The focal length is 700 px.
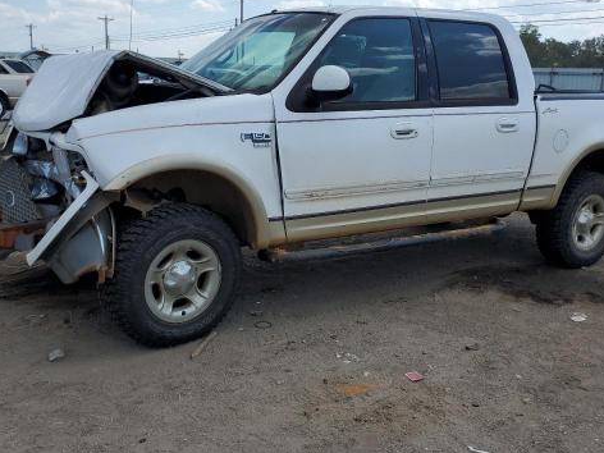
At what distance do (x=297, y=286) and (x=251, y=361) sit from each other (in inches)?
58.2

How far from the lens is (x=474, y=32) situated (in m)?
5.27

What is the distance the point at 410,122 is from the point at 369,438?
227 cm

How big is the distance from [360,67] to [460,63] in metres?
0.92

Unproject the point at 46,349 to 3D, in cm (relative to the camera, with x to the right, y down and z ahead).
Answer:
(-154, 75, 422)

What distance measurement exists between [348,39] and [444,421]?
252 centimetres

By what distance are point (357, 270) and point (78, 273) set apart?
2.66 metres

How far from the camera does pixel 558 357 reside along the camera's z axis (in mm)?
4314

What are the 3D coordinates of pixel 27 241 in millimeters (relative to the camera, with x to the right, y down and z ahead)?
(-1633, 87, 4148)

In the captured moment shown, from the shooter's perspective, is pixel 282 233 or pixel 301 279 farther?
pixel 301 279

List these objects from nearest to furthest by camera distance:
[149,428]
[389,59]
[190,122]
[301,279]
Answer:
[149,428], [190,122], [389,59], [301,279]

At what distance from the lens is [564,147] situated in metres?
5.67

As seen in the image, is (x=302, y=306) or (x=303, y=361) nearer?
(x=303, y=361)

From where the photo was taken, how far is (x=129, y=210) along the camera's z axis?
4241 mm

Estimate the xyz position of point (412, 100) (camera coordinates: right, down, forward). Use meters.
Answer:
(0.77, -0.87, 4.82)

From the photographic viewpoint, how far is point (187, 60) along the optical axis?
5.47 m

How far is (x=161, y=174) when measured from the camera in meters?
4.14

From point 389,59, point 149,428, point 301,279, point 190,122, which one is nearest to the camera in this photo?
point 149,428

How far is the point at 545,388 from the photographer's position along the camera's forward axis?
3.89 meters

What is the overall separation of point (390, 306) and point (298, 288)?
78 cm

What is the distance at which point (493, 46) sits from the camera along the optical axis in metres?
5.38

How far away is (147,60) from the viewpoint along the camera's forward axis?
4045 millimetres
